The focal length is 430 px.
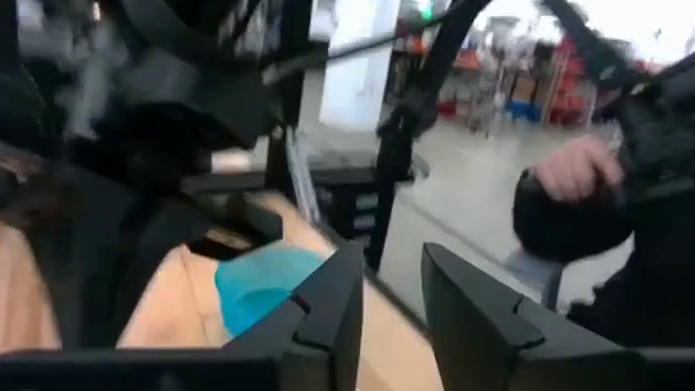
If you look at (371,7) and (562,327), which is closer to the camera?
(562,327)

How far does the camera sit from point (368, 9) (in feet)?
7.83

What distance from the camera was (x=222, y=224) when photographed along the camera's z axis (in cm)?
21.2

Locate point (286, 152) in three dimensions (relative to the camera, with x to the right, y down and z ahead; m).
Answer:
(-0.097, -0.069, 0.683)

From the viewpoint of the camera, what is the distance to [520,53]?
12.448ft

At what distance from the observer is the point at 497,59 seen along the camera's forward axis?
3.81m

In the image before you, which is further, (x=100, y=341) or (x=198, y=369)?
(x=100, y=341)

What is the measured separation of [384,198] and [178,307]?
54.2cm

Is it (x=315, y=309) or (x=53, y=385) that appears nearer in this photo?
(x=53, y=385)

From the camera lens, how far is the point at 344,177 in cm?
85.1

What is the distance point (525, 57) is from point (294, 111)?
372.9cm

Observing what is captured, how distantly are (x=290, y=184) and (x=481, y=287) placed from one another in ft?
2.08

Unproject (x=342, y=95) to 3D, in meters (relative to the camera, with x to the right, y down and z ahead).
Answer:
(-0.032, -0.627, 2.676)

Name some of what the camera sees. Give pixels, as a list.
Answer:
- teal bowl (263, 290)

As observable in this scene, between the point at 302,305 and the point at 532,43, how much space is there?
4.28 m

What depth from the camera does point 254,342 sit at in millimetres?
59

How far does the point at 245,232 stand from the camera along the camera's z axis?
223 mm

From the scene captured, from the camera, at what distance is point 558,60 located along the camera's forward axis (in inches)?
150.08
